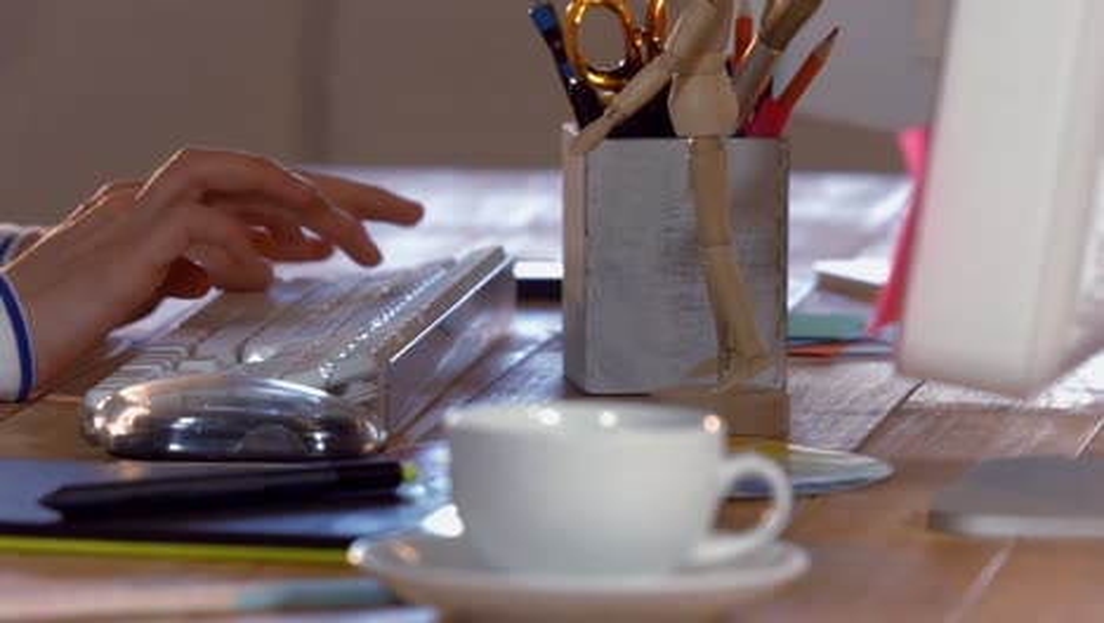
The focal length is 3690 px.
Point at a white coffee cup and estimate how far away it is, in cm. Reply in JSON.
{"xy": [602, 487], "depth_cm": 113.5}
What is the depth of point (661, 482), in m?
1.139
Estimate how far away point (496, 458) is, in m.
1.143
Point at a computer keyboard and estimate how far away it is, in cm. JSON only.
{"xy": [343, 333], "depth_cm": 162.9}
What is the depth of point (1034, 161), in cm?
126.1
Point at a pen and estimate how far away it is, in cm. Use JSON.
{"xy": [225, 489], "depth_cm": 132.8}
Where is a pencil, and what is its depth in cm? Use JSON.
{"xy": [807, 71], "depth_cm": 165.3}
